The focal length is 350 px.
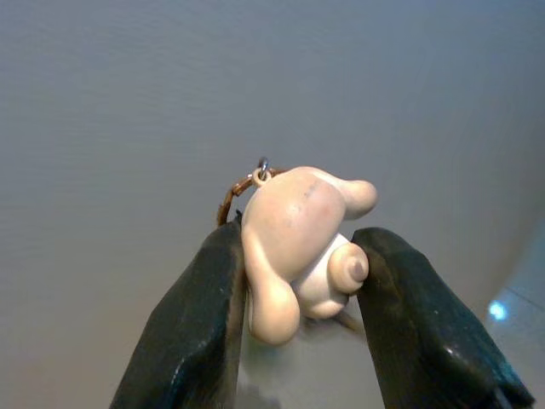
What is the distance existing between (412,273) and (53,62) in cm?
16.9

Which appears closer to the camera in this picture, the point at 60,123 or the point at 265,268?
the point at 265,268

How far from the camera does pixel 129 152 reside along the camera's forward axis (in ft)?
0.61

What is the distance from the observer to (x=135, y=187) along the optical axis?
0.19 m

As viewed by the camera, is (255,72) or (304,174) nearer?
(304,174)

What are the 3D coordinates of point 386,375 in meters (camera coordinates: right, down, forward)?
(0.025, 0.037, 0.076)

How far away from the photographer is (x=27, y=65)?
0.490ft

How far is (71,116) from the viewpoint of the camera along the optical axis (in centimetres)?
16.5

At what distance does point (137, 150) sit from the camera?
0.19 metres

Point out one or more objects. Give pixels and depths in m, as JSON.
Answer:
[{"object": "rubbery keychain charm", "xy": [298, 248], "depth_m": 0.082}]

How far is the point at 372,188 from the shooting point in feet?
0.33

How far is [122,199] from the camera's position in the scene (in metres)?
0.19

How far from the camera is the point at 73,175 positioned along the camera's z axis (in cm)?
17.6

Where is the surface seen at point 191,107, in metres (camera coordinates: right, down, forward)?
(-0.046, -0.054, 0.192)

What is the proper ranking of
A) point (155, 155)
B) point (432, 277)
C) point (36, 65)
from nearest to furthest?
1. point (432, 277)
2. point (36, 65)
3. point (155, 155)

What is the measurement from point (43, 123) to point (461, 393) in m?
0.18

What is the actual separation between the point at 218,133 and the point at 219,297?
15.4cm
